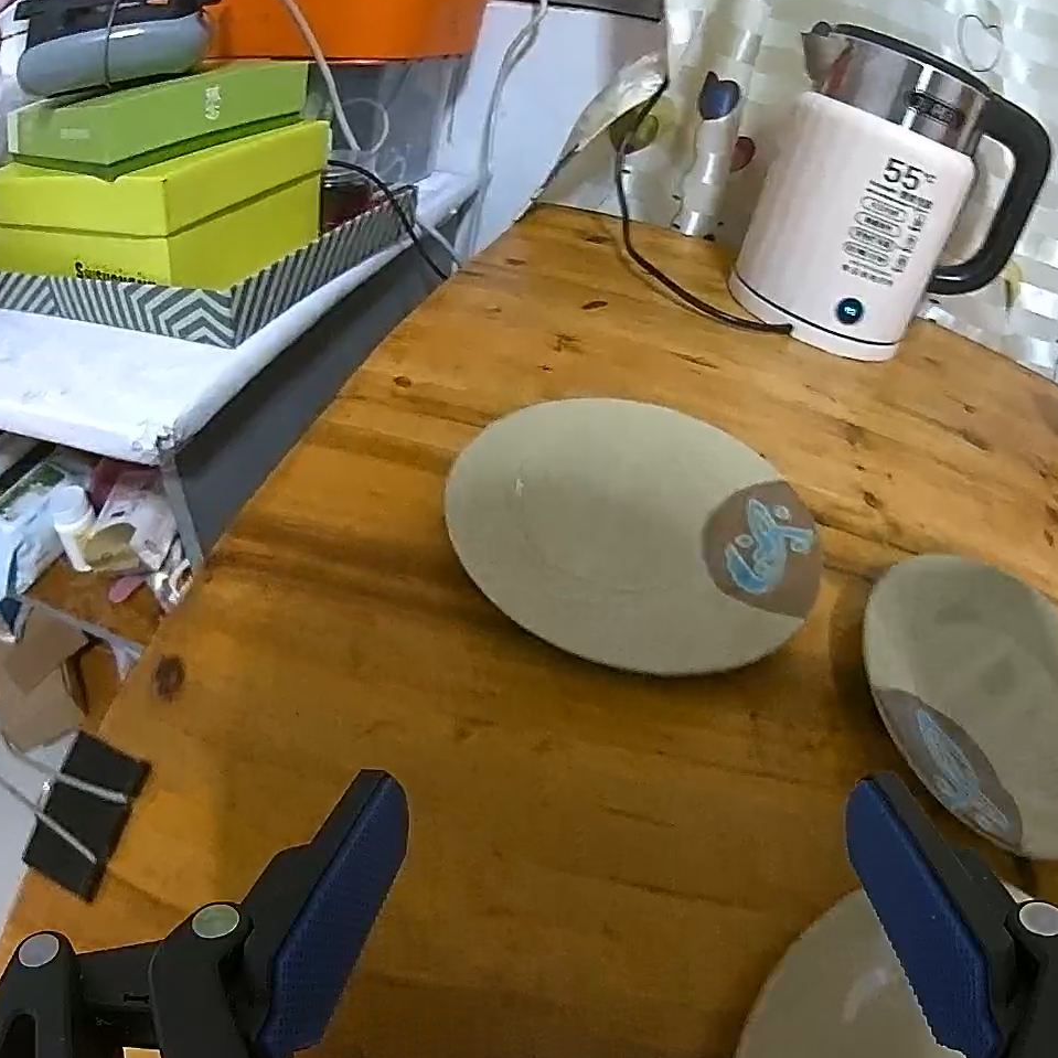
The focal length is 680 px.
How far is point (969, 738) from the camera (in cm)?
23.6
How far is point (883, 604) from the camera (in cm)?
26.0
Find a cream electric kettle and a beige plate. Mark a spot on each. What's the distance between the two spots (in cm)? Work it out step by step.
Cream electric kettle: at (874, 172), depth: about 35.5 cm
Beige plate: at (634, 535), depth: about 26.9 cm
Offset across the image: about 30.0 cm
Depth offset = 35.5 - 26.9 = 8.6 cm
Distance = sqrt(offset across the image^2 + depth offset^2) = sqrt(30.0^2 + 8.6^2) = 31.2 cm
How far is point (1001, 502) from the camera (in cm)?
37.8
